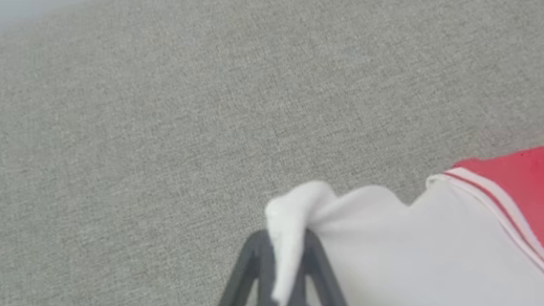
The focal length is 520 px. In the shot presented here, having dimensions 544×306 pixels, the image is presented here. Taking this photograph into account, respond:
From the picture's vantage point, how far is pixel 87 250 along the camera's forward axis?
257mm

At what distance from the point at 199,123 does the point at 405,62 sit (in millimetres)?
119

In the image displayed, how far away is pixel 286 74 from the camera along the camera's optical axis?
300mm

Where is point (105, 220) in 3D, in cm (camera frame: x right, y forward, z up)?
(-8.4, 26.5, -3.5)

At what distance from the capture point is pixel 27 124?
0.32m

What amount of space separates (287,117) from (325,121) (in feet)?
0.07

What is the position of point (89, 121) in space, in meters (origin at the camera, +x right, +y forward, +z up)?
(-0.106, 0.311, 0.018)

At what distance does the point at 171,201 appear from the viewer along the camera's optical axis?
264 millimetres

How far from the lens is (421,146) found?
0.25 metres

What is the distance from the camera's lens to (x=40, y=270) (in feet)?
0.84

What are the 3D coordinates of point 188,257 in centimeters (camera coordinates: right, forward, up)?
(-3.9, 24.4, -5.0)

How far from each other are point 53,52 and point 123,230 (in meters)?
0.17

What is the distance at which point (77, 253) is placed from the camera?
0.844ft

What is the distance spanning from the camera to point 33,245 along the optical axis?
266mm

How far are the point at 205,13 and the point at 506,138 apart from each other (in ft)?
0.68

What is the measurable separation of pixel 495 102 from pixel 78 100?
0.24 meters

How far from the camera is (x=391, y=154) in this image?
0.833 ft
